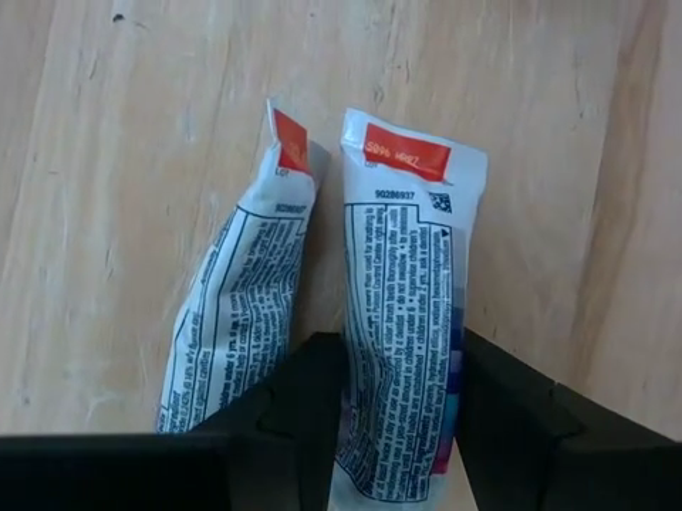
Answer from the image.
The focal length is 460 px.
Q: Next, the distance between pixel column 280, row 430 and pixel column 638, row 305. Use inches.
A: 3.5 in
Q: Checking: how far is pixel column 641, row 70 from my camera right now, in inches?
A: 4.1 in
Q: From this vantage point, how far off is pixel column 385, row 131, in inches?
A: 3.4 in
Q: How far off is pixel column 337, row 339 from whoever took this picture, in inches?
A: 3.7 in
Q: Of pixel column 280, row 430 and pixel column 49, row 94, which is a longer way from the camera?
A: pixel column 49, row 94
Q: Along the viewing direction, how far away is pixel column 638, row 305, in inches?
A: 4.1 in
